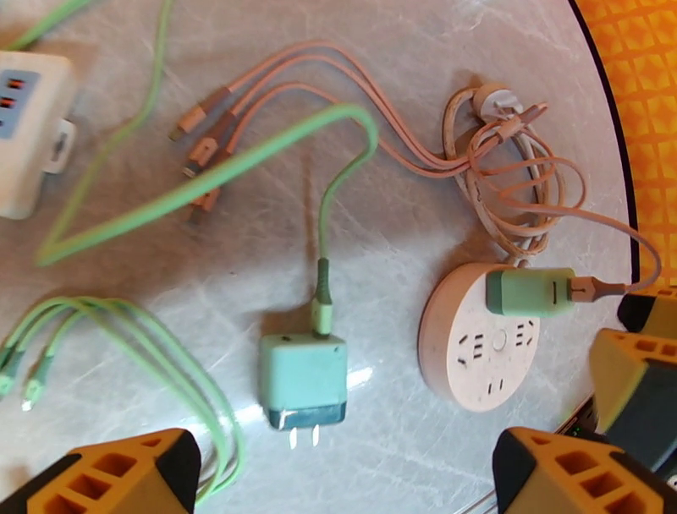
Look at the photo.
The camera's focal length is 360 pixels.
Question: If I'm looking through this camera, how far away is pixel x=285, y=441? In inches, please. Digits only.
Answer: 7.4

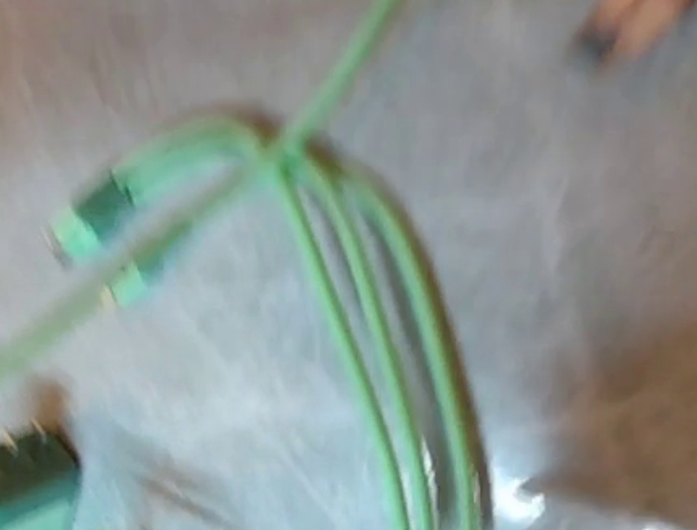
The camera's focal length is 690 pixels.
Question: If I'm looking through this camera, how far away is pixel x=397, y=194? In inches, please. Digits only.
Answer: 5.4

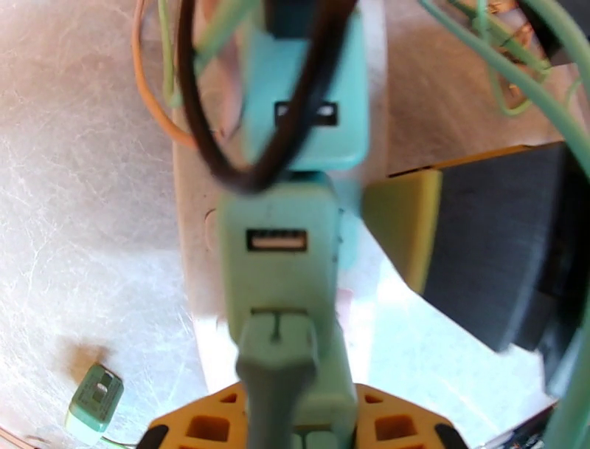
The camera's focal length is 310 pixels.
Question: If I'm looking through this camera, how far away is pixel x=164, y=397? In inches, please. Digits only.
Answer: 6.5

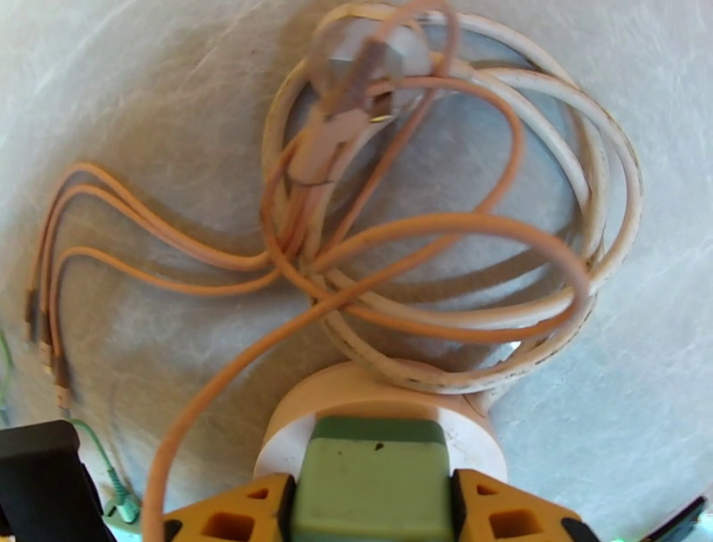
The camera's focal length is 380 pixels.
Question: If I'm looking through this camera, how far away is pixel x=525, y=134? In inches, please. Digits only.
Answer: 4.8

